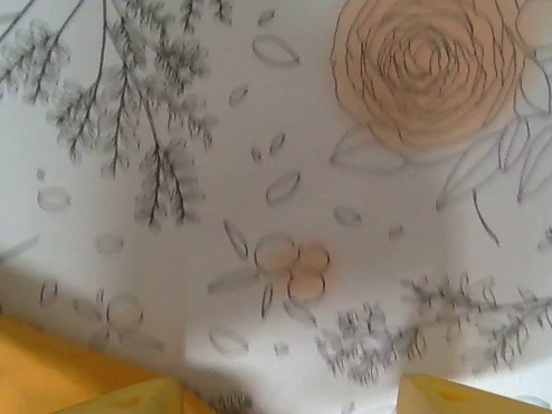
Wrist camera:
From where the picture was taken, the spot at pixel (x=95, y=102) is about 3.7 inches away.
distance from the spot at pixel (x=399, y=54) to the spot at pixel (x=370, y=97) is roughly 0.4 inches
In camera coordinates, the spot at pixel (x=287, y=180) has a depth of 3.7 inches.
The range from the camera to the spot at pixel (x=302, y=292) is 3.8 inches.
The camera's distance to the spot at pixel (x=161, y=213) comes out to 3.7 inches.
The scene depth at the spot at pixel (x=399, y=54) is 3.5 inches.
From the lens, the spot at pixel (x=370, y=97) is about 3.6 inches away.
